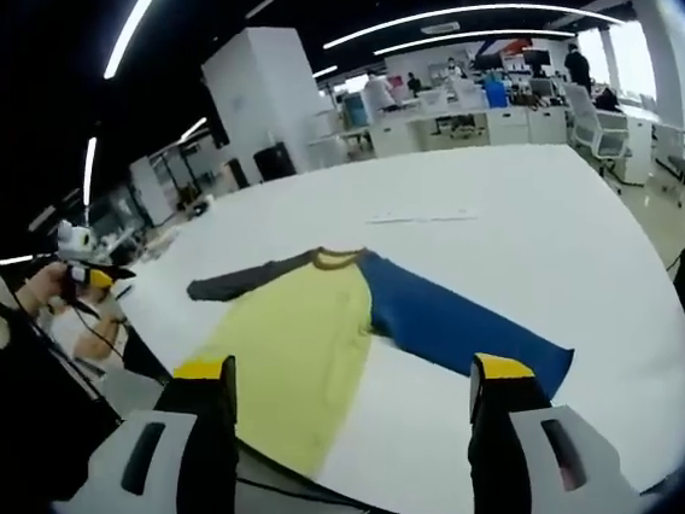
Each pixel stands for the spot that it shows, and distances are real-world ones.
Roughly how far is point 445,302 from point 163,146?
7028mm

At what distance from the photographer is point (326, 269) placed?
55.5cm

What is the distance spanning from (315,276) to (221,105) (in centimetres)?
350.6

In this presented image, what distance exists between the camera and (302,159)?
297.8cm

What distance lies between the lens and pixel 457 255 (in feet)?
1.48

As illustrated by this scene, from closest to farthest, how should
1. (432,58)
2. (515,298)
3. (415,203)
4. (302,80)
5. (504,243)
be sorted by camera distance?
1. (515,298)
2. (504,243)
3. (415,203)
4. (302,80)
5. (432,58)

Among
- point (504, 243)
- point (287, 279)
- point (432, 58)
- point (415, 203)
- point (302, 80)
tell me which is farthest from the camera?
point (432, 58)

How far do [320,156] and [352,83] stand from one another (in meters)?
2.68

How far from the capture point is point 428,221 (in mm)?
579

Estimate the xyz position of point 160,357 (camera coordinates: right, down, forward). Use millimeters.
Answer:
(-452, 254, 482)

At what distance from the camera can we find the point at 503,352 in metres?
0.27

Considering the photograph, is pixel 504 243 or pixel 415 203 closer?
pixel 504 243

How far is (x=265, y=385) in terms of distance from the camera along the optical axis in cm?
35.3

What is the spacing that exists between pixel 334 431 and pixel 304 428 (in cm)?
4.3

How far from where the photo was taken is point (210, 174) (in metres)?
5.52

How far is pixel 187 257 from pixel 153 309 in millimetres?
331

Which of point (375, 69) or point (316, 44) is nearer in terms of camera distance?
point (316, 44)

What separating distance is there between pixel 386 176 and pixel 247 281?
62.6 centimetres

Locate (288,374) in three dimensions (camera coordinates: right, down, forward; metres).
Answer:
(-0.084, 0.183, 0.362)

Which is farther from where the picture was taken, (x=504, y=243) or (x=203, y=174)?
(x=203, y=174)

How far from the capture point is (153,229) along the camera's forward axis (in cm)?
492.8

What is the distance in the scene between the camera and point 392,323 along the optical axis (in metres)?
0.38

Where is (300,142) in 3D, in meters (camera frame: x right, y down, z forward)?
(-0.527, -1.409, 2.926)
